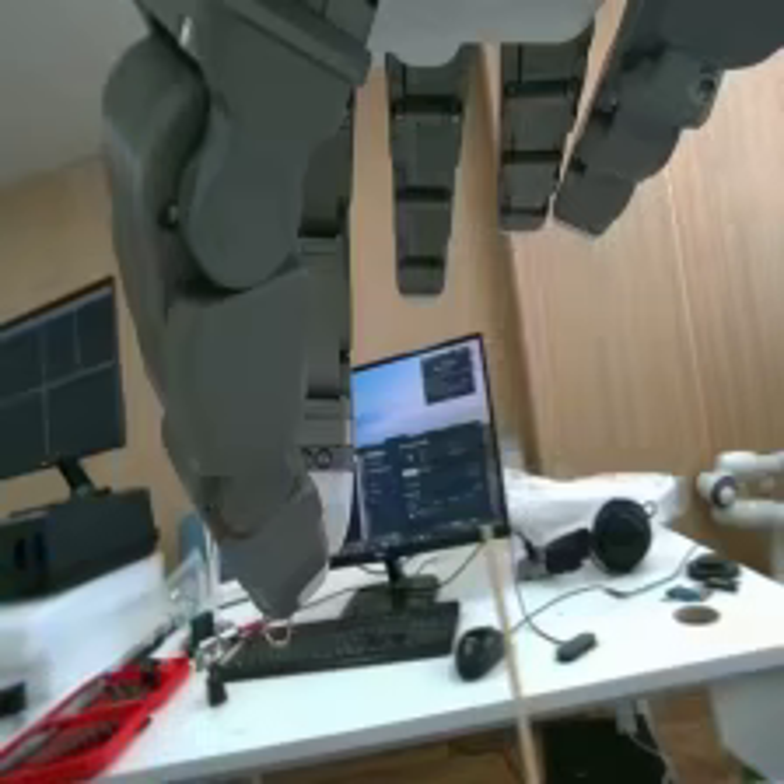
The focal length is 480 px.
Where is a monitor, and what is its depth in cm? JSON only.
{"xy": [61, 383], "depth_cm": 119.9}
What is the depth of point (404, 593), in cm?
100.8
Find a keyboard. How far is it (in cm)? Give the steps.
Pixel: (407, 635)
Edges: (230, 660), (456, 627)
Apparent size = sqrt((456 - 230)**2 + (660 - 627)**2) = 228 px
Real size ~ 41.9 cm
Distance from the camera = focal length * real size / apparent size = 480 * 41.9 / 228 = 88.2 cm
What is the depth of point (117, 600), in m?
1.14
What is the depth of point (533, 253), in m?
2.54
